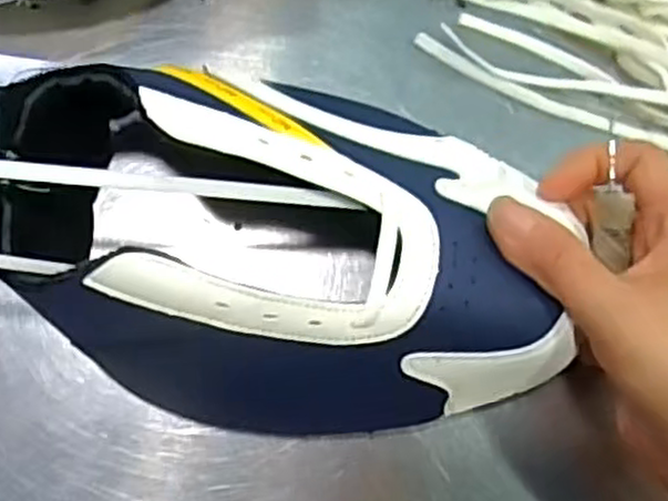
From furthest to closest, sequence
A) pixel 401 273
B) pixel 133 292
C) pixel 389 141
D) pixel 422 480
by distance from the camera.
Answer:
1. pixel 422 480
2. pixel 389 141
3. pixel 401 273
4. pixel 133 292

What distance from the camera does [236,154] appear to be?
27.7cm

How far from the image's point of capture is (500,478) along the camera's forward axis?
34.9 cm

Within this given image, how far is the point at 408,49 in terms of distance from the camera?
379 mm

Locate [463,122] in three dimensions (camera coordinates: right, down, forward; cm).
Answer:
(6.0, -6.0, 37.8)

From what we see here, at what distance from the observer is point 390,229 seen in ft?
0.971

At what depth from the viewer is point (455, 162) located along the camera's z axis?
0.328 m

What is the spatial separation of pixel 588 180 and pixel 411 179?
71 millimetres

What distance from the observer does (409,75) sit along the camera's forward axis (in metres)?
0.379

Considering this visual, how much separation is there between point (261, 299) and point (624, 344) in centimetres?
12.5

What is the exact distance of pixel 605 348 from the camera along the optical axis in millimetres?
285

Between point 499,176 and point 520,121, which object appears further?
point 520,121

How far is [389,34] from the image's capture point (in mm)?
380

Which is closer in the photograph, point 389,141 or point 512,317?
point 512,317

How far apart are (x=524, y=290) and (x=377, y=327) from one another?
55mm

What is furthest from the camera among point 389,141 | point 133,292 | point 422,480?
point 422,480

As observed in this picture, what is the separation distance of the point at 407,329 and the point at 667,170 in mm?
116

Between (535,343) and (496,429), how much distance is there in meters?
0.068

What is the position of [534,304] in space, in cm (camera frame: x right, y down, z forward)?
(7.2, 1.9, 29.5)

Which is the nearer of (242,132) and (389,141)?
(242,132)

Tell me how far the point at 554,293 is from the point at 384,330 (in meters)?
0.061

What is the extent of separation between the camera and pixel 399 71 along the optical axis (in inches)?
14.94

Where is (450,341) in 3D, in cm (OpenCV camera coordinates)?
(4.2, 3.3, 29.8)
